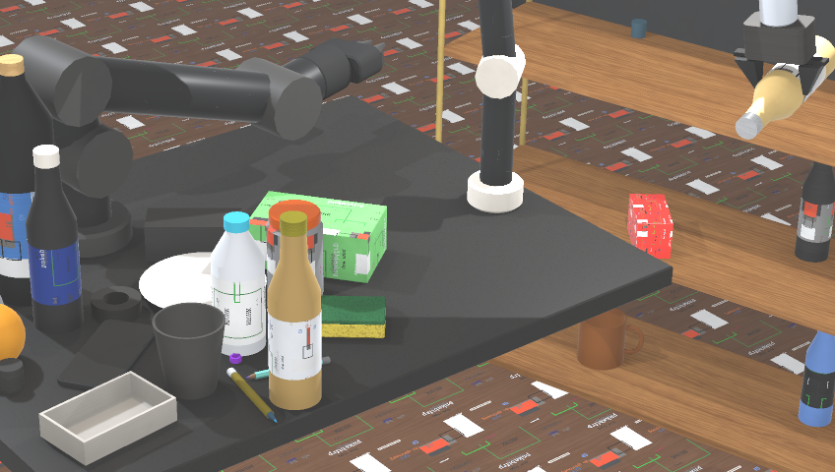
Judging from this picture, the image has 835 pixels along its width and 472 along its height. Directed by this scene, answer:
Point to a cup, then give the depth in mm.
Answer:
(189, 348), 2192 mm

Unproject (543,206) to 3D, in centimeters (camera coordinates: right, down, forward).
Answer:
(17.2, -4.0, 268.7)

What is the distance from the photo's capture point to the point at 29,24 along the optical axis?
5.301m

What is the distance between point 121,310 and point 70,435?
28.9 centimetres

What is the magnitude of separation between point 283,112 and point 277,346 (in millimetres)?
563

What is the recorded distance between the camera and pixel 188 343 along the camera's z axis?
218.7cm

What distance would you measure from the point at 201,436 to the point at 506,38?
71.8cm

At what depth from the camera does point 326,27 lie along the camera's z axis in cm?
532.5

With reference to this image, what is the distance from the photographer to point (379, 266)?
8.284ft

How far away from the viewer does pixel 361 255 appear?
2.468 metres

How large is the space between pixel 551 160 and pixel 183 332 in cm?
170.0

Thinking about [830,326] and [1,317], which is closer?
[1,317]

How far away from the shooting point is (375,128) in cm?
290.6

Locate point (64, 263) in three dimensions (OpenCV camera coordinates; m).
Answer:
(-0.418, 0.032, 2.319)

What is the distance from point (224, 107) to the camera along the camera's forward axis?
2615 mm

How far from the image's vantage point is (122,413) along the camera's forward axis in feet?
7.223

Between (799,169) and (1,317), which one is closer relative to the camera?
(1,317)

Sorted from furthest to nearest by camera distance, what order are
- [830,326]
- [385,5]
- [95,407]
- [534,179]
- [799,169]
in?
[385,5]
[799,169]
[534,179]
[830,326]
[95,407]
